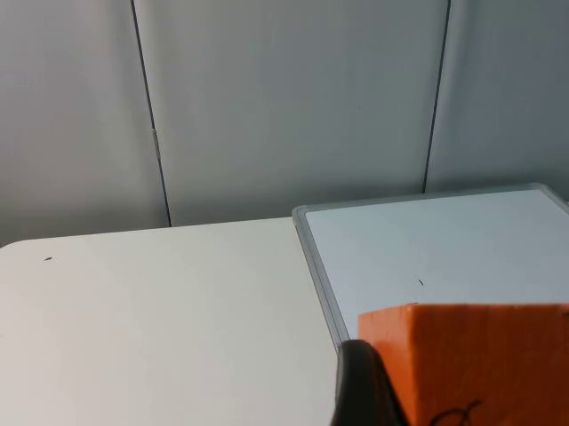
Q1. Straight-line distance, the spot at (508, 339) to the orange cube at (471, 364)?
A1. 9 mm

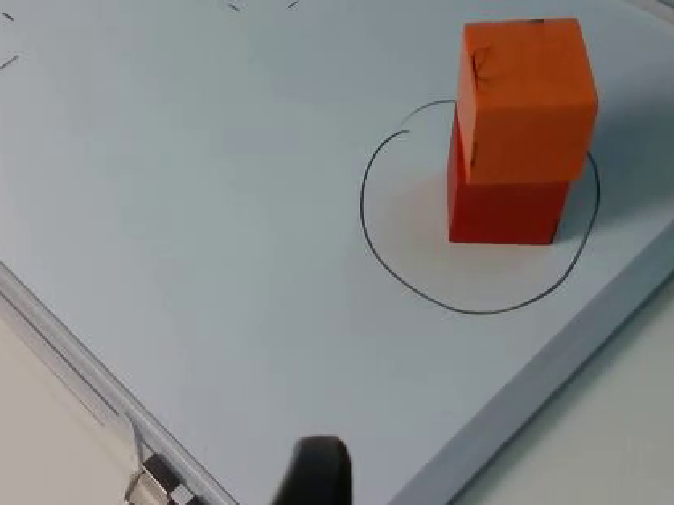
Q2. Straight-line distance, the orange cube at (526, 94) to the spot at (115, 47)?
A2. 281 mm

